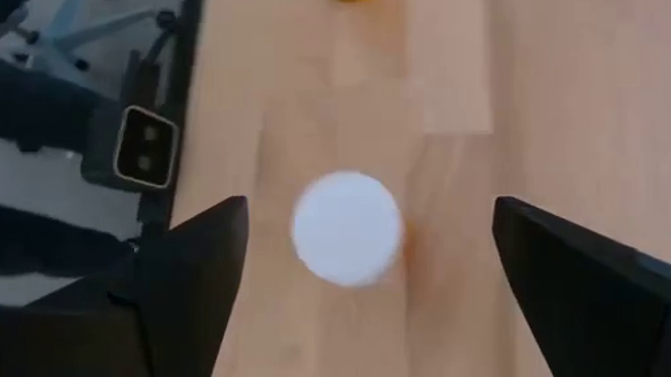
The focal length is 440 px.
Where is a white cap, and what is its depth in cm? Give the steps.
Position in the image: (348, 227)
Opposite edges: (348, 172), (348, 285)
Size in the image = 285 - 172 = 113 px
Actual size ≈ 4.4 cm
Depth = focal length · actual size / size in the image = 440 · 4.4 / 113 = 17.1 cm
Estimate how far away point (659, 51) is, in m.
0.220
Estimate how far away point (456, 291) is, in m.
0.214
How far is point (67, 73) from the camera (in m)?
1.395
